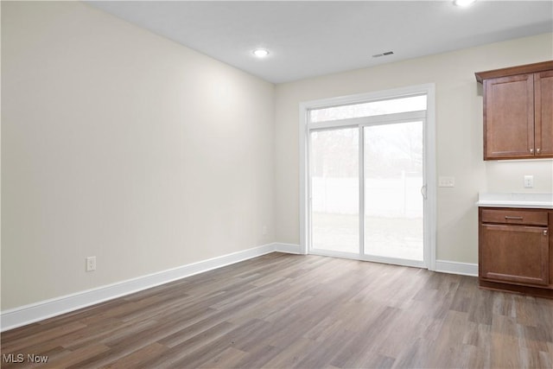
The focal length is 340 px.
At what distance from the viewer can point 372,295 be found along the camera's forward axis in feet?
10.8

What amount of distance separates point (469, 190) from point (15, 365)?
14.7 ft

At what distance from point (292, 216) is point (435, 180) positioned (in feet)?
7.15

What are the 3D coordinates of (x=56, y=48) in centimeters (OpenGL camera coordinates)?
(-186, 115, -285)

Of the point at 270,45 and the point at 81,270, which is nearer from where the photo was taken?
the point at 81,270

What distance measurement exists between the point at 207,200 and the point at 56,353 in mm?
2364

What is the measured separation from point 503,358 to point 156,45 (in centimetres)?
408

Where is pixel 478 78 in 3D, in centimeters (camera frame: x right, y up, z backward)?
(227, 119, -379)

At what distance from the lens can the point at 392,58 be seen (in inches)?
172

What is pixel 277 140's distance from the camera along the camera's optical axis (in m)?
5.57

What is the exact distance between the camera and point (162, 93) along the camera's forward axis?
372 centimetres

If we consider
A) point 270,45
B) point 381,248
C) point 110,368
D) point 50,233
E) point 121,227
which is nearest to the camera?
point 110,368

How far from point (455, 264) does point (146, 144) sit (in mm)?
3857

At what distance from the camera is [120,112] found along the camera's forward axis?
3332 millimetres

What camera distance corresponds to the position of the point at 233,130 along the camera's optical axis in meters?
4.73

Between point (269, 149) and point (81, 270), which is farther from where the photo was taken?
point (269, 149)

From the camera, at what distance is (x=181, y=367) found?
6.61 ft

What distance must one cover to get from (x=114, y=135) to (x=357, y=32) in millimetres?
2712

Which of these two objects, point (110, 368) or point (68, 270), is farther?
point (68, 270)

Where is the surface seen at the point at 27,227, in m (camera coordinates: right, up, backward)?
(-1.96, -0.34, -2.65)

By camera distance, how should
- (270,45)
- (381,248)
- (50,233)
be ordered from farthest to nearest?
1. (381,248)
2. (270,45)
3. (50,233)

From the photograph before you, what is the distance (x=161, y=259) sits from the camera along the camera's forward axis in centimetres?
372

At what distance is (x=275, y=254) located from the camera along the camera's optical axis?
528 cm
